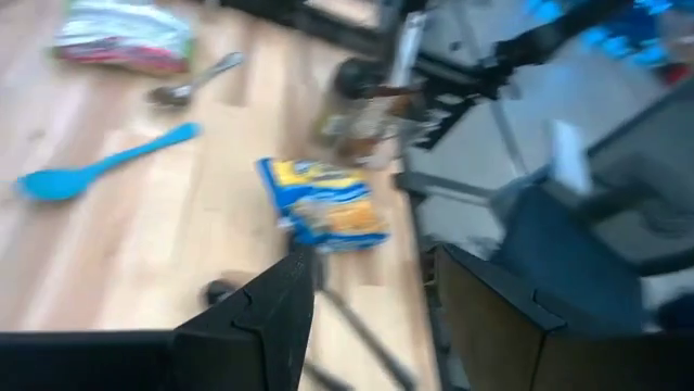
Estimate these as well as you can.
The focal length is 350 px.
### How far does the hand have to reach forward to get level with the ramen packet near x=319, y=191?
around 27.2 cm

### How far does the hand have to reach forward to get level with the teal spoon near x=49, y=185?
around 19.9 cm

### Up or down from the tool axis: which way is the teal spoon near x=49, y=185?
down

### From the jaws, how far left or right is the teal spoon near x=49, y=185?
28.0 cm to the left

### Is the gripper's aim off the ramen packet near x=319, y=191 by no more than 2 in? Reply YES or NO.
NO

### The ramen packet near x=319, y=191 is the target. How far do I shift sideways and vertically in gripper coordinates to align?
4.4 cm to the left, 7.0 cm down

